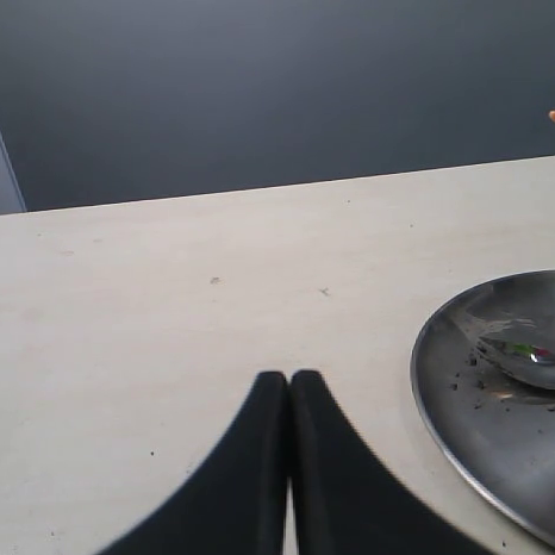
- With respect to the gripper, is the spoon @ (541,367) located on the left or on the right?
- Right.
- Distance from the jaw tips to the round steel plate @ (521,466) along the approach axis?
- About 16.5 centimetres along the axis.
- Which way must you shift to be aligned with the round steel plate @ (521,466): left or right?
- Right, I think.
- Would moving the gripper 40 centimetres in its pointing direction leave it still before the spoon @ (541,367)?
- No
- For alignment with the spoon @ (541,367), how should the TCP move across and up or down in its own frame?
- In the gripper's frame, pointing the fingers straight at the spoon @ (541,367) calls for a shift of 16.8 centimetres right and 13.0 centimetres down.
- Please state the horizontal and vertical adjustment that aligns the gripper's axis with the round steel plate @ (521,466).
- It's 13.0 centimetres right and 14.9 centimetres down in the gripper's frame.
